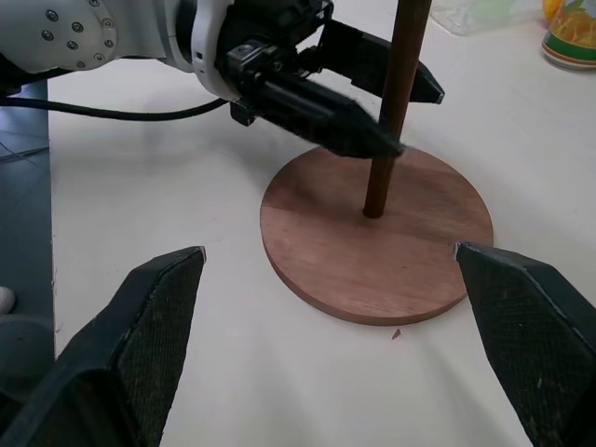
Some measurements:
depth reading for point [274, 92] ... 166 mm
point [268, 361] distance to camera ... 183 mm
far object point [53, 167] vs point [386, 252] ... point [53, 167]
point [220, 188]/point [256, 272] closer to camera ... point [256, 272]
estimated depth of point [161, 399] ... 71 mm
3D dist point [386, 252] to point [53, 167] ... 257 mm
